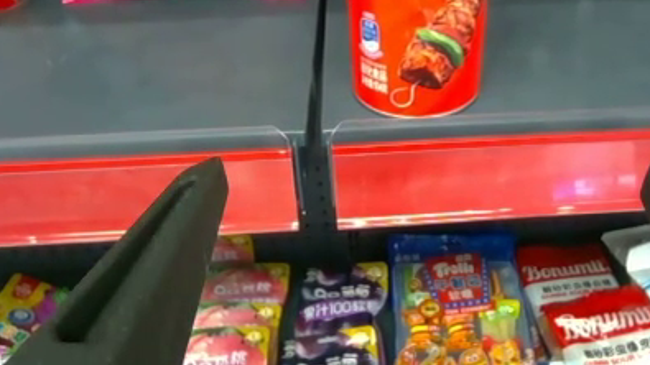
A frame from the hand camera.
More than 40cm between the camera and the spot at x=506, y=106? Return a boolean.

False

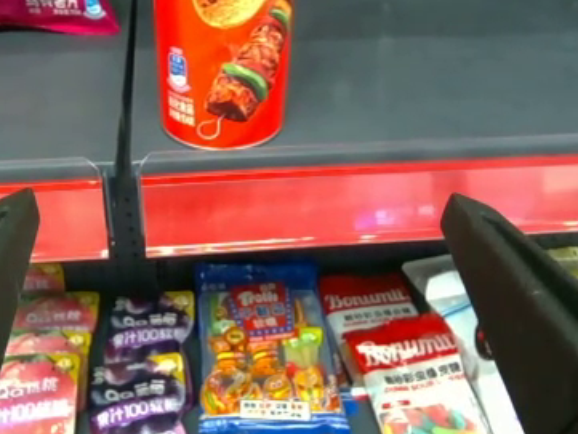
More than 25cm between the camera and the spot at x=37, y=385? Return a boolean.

True

